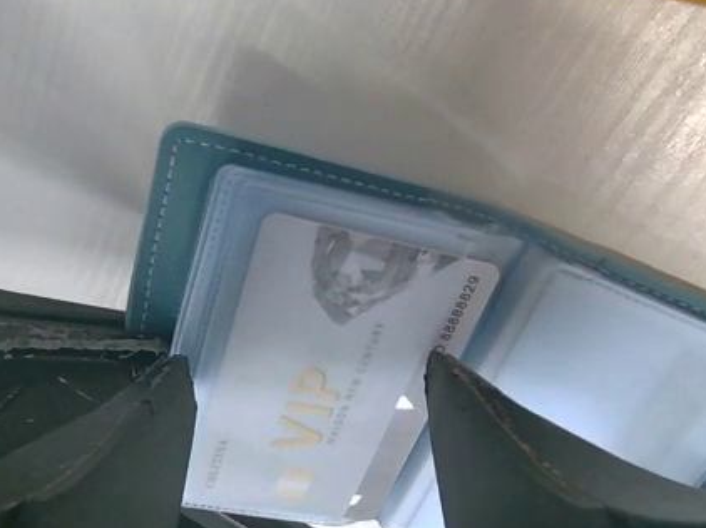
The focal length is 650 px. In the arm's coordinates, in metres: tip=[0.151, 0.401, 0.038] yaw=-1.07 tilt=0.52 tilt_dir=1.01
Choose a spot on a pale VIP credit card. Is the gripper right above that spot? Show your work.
Pale VIP credit card: pixel (342, 309)
Where the gripper would land: (316, 355)
Gap right in the image: about 0.005 m
Gap up in the image: about 0.012 m
Image right, in the arm's axes = (cos(yaw), sin(yaw)) = (cos(-1.07), sin(-1.07)) = (0.480, -0.877)
Image up, in the arm's axes = (-sin(yaw), cos(yaw)) = (0.877, 0.480)
Move = gap right * image right + gap up * image up = 0.005 * (0.480, -0.877) + 0.012 * (0.877, 0.480) = (0.013, 0.001) m
Goal = tip + move = (0.151, 0.401) + (0.013, 0.001) = (0.164, 0.402) m
Distance to move = sqrt(0.013^2 + 0.001^2) = 0.013 m
Lined up (within 0.02 m)? 0.013 < 0.02, so yes
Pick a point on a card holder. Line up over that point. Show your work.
Card holder: pixel (666, 373)
Where the gripper would land: (316, 355)
Gap right in the image: about 0.078 m
Gap up in the image: about -0.001 m
Image right, in the arm's axes = (cos(yaw), sin(yaw)) = (cos(-1.07), sin(-1.07)) = (0.480, -0.877)
Image up, in the arm's axes = (-sin(yaw), cos(yaw)) = (0.877, 0.480)
Move = gap right * image right + gap up * image up = 0.078 * (0.480, -0.877) + (-0.001) * (0.877, 0.480) = (0.037, -0.069) m
Goal = tip + move = (0.151, 0.401) + (0.037, -0.069) = (0.188, 0.332) m
Distance to move = sqrt(0.037^2 + (-0.069)^2) = 0.078 m
Lined up before the move (within 0.02 m)? 0.078 >= 0.02, so no
